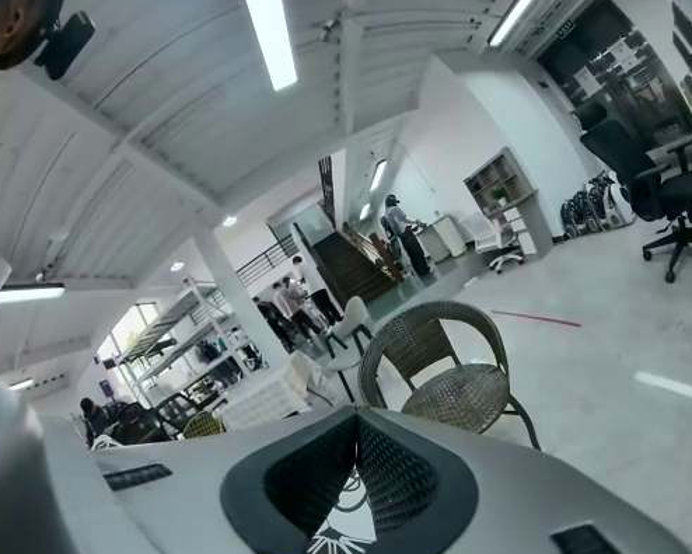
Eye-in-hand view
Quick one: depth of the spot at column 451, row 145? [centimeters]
259.1 centimeters
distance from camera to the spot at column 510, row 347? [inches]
41.9 inches
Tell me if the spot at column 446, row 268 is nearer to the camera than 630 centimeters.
yes
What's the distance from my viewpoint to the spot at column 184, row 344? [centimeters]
208.6 centimeters
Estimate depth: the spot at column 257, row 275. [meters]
7.730 meters
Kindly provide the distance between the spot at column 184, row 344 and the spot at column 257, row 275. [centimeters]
588.3 centimeters
